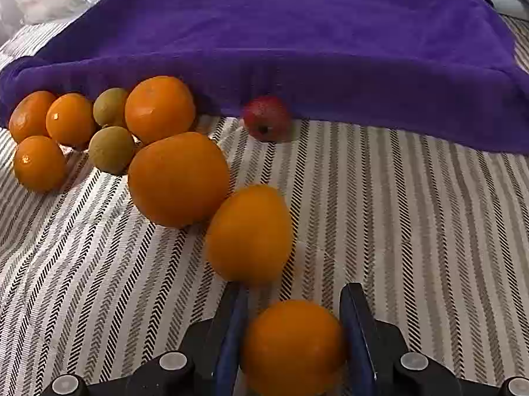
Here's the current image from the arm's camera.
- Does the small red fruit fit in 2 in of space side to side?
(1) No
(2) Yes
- 2
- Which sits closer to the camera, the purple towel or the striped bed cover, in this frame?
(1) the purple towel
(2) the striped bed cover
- 2
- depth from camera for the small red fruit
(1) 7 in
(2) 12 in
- 1
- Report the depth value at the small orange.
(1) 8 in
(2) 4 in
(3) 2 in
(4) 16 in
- 2
